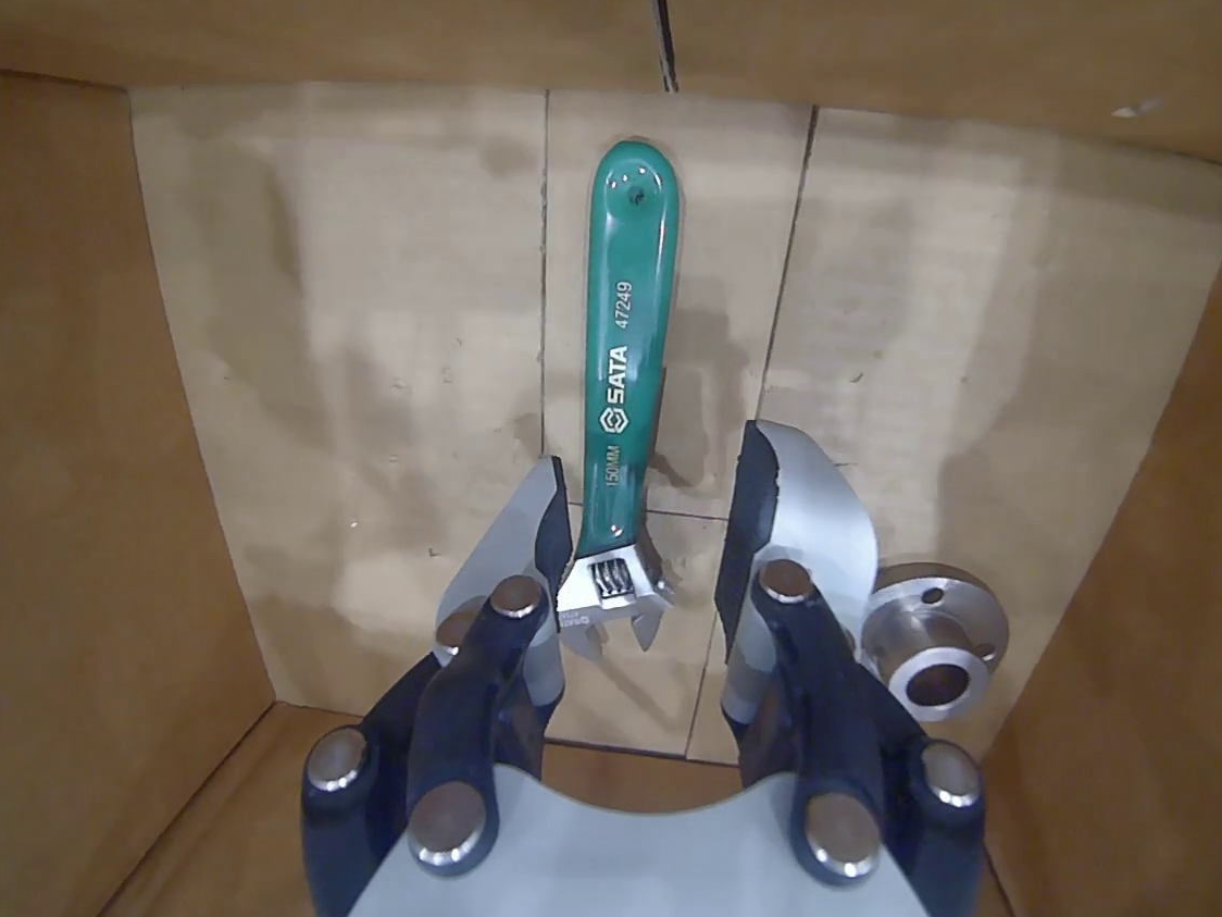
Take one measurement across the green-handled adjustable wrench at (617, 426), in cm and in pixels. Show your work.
Physical span ≈ 13.3 cm
Opposite edges: (613, 620), (625, 141)
Apparent span = √((625 − 613)² + (620 − 141)²) = 479 px
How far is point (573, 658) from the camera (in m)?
0.19
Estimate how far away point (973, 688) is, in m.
0.15
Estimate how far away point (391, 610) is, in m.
0.19
